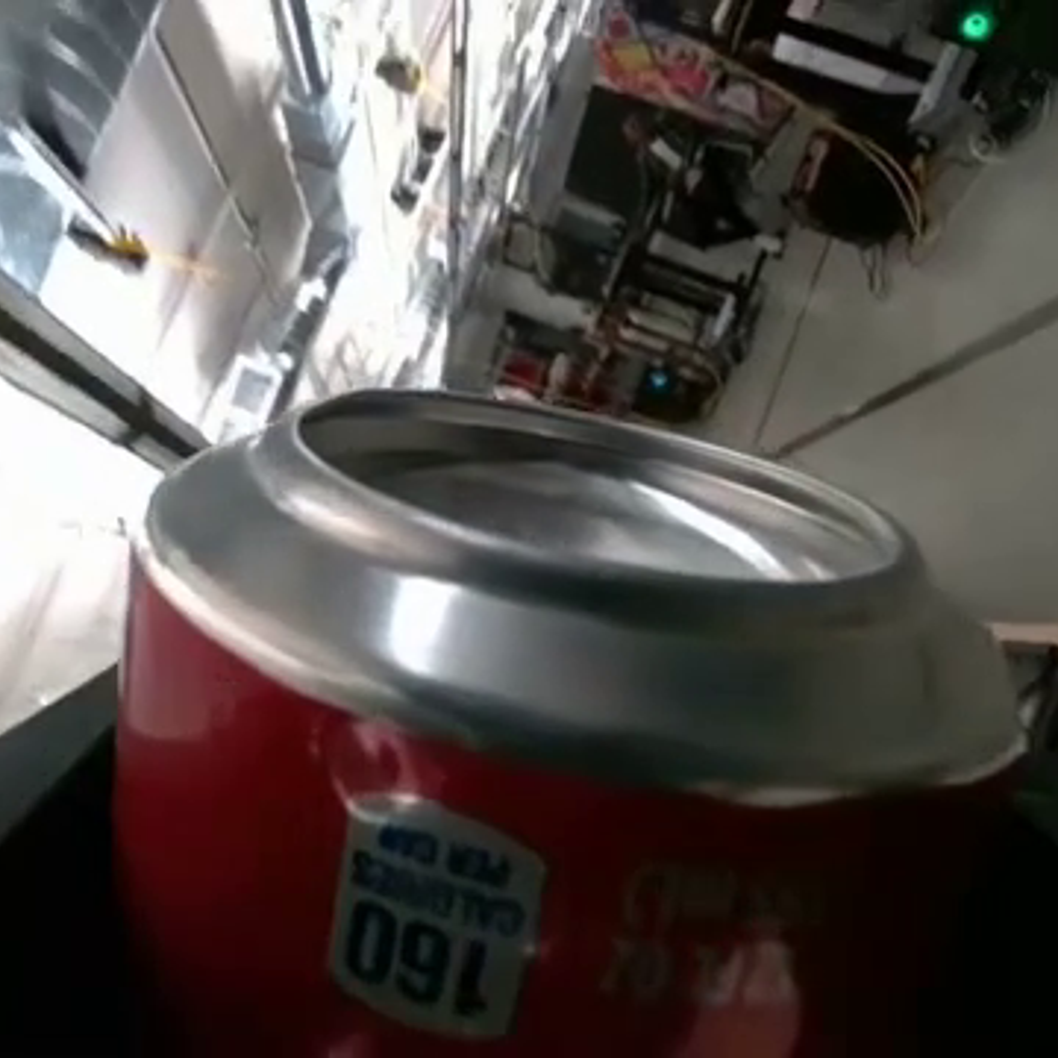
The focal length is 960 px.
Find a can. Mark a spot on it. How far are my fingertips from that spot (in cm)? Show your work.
Where the fingertips would meet: at (486, 690), depth ≈ 10.9 cm
Can: at (571, 733), depth ≈ 5.9 cm
Forward = object depth - fingertip depth = 5.9 - 10.9 = -5.0 cm
Right of the fingertips ≈ 0.0 cm
Down from the fingertips ≈ -0.6 cm
Total distance = √(forward² + right² + down²) = √((-5.0)² + 0.0² + (-0.6)²) = 5.0 cm
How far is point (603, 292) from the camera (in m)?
5.289
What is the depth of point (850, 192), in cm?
386.4
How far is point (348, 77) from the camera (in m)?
4.395
